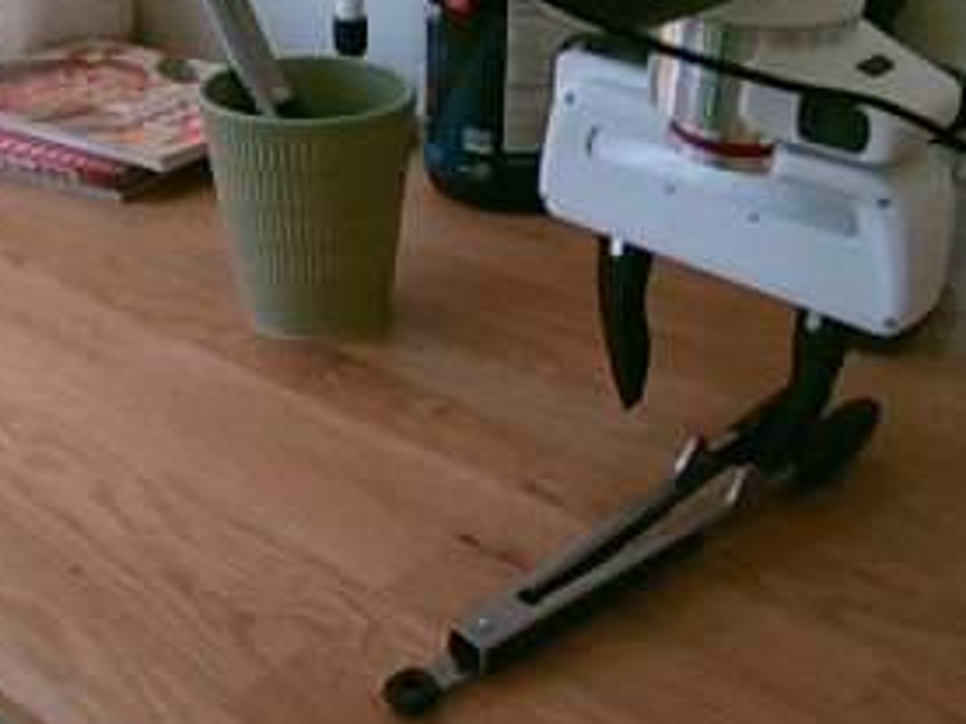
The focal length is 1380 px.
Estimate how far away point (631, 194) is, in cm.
65.0
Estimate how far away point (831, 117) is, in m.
0.55
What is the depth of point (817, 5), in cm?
54.8
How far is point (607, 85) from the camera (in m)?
0.64
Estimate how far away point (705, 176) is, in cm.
62.0
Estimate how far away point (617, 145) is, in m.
0.65
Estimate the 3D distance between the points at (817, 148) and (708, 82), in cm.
5.2
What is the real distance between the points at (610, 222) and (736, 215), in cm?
7.1
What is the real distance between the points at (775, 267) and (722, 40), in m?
0.11
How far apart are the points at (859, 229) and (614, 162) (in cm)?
12.6
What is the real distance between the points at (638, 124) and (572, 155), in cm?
4.4
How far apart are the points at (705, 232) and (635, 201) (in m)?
0.04
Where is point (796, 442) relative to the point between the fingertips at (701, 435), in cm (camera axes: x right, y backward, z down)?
3.8, 3.6, 0.3
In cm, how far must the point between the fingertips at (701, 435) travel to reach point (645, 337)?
5.7
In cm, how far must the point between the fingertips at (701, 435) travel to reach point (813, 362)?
9.1
